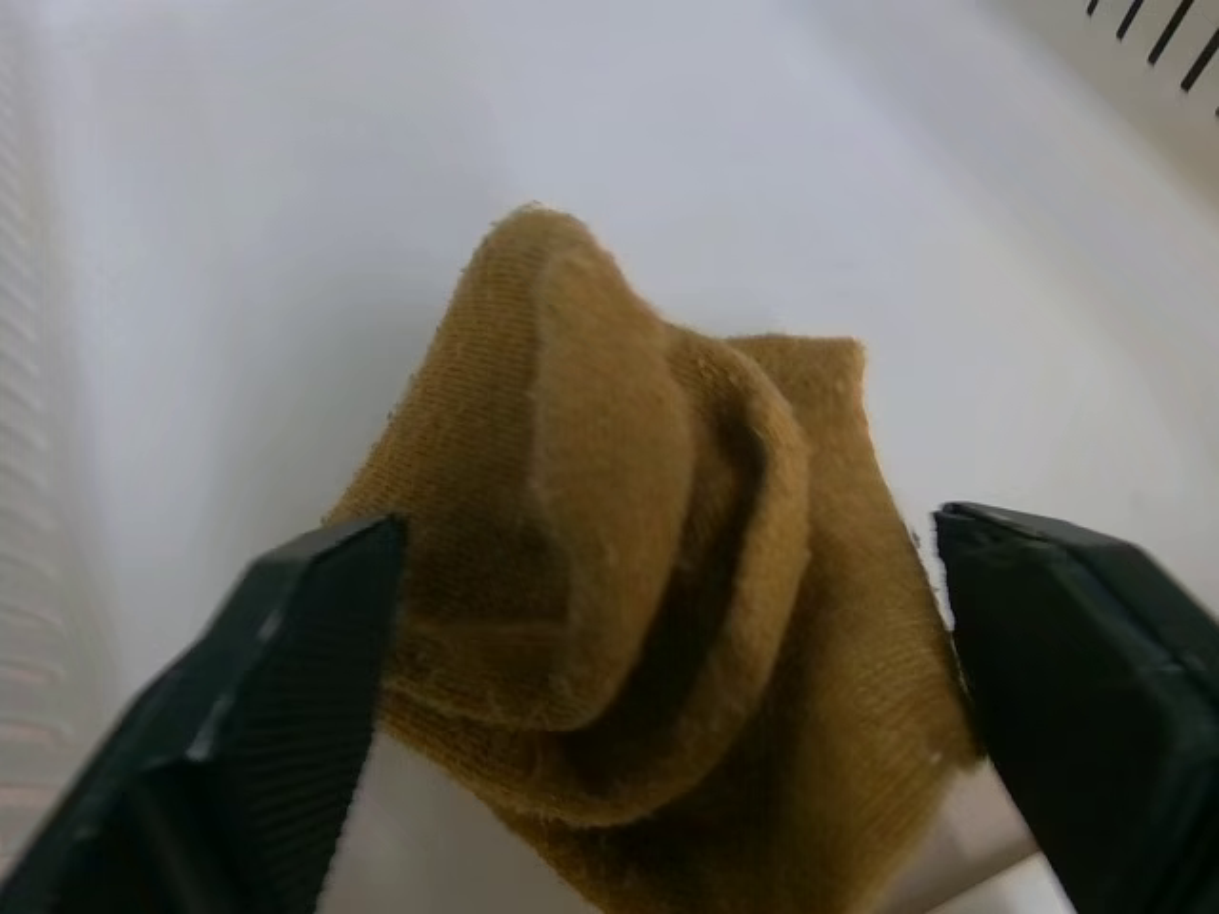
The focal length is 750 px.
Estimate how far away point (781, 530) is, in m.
0.09
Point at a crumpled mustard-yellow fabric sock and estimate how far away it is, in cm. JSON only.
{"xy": [639, 627], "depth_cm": 8.2}
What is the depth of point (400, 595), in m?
0.10
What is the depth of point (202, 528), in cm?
13.9
